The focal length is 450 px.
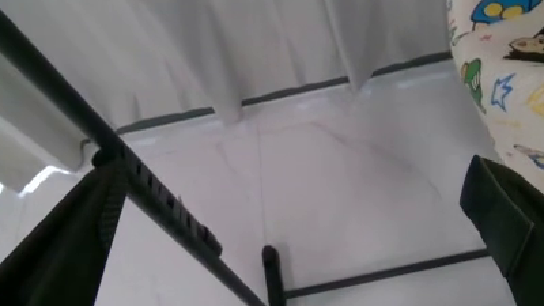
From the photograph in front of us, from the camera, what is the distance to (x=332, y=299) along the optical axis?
3.277 ft

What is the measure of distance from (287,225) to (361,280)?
23.4 centimetres

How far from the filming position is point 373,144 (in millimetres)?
1200

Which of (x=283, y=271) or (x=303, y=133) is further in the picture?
(x=303, y=133)

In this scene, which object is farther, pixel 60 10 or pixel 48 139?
pixel 48 139

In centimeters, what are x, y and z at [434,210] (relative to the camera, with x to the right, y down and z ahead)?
(39.1, 13.9, 106.1)

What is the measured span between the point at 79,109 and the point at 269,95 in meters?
1.013

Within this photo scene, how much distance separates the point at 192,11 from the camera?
111.6cm

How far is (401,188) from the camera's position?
1.112 m

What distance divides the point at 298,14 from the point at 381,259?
65.2cm

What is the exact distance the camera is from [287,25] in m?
1.193

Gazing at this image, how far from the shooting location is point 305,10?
3.793 feet

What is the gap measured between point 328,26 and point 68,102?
36.56 inches

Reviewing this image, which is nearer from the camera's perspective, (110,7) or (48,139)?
(110,7)

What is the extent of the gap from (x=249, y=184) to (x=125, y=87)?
0.471 metres

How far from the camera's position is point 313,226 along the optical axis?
1.112m

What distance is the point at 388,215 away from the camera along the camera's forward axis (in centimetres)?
108.0

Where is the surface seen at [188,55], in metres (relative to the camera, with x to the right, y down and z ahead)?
(-0.221, -0.256, 1.175)

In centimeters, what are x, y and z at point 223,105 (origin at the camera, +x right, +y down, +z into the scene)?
(-14.2, -13.7, 130.4)

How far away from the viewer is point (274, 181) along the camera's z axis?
1.211 m

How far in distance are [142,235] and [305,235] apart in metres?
0.464
